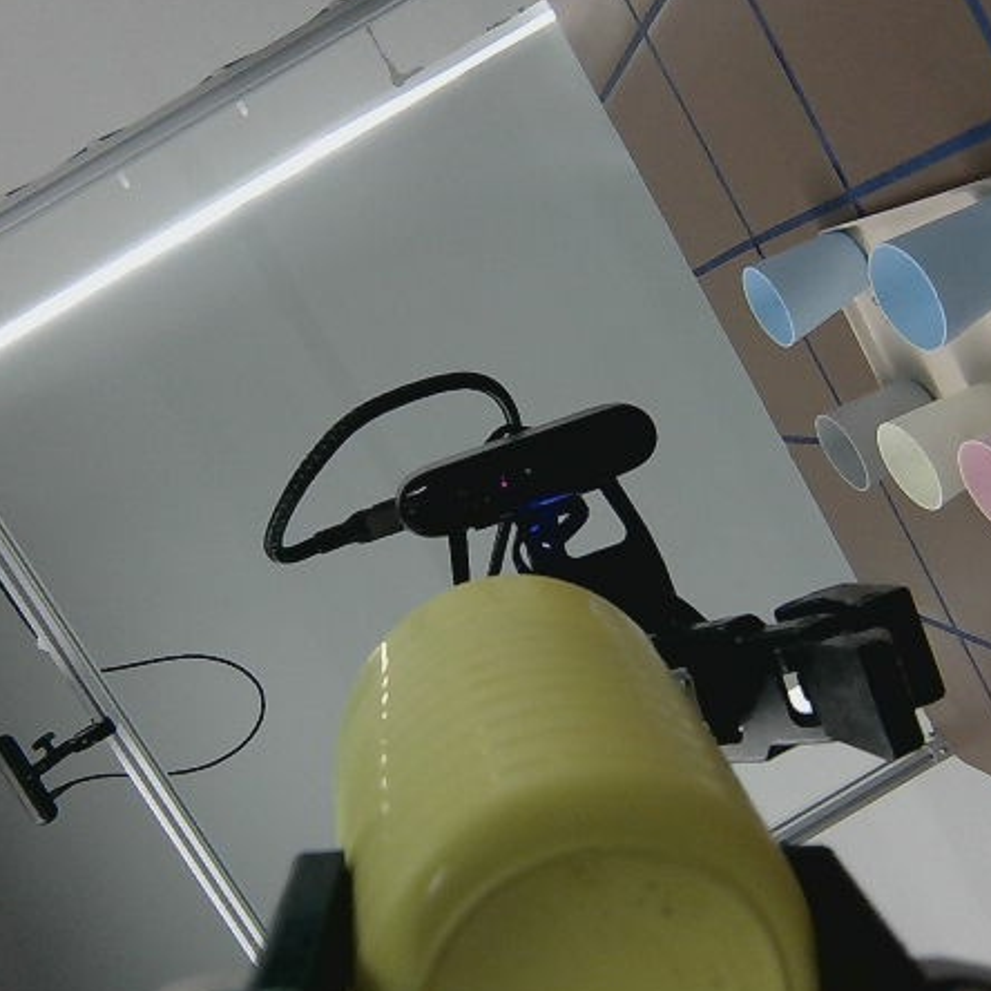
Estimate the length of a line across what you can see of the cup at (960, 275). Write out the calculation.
True span ≈ 6.3 cm
Endpoints: (936, 222), (979, 315)
Span in the image = √((979 - 936)² + (315 - 222)²) = 102 px
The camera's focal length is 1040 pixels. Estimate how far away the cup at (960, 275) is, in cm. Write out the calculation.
Distance from the camera = focal length · true span / span in the image = 1040 · 6.3 / 102 = 64.2 cm
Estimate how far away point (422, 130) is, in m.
2.280
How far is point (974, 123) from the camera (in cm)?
64.4
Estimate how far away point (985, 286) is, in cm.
63.0
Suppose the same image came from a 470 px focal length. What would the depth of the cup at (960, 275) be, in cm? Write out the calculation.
Distance from the camera = focal length · true span / span in the image = 470 · 6.3 / 102 = 29.0 cm
